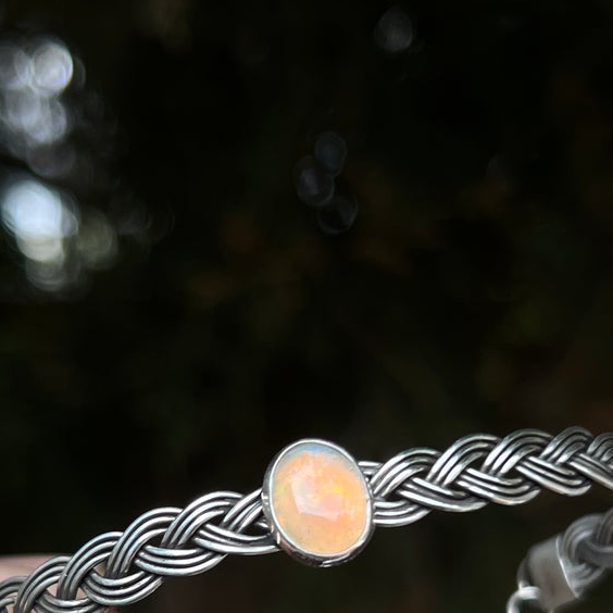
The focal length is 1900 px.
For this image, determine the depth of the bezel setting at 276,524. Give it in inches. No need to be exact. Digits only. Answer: 6
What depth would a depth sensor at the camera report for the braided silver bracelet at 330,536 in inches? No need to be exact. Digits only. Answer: 6
